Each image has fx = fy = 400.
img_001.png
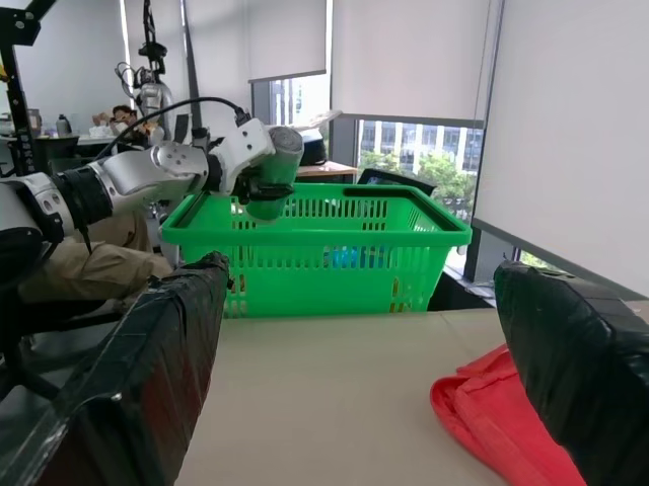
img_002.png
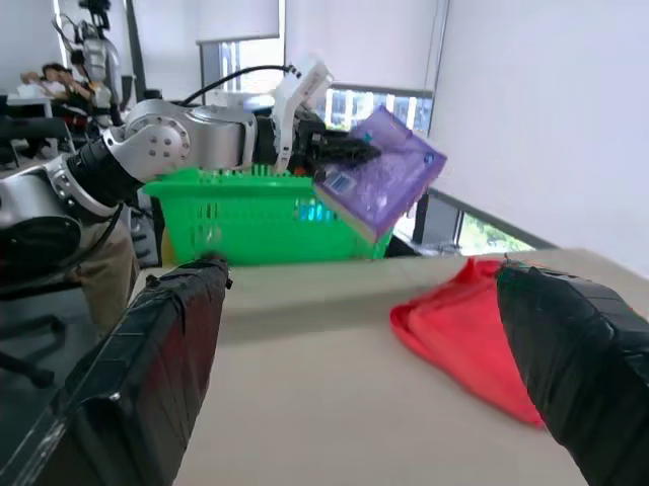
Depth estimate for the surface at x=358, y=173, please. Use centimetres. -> 42.5 centimeters
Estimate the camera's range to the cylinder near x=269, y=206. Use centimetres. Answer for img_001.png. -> 55.8 centimeters
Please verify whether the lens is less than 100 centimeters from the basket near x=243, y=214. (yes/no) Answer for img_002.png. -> yes
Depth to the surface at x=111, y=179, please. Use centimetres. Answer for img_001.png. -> 38.4 centimeters
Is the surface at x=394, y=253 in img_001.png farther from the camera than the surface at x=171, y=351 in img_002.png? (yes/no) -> yes
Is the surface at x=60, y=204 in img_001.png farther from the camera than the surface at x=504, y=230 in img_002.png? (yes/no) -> no
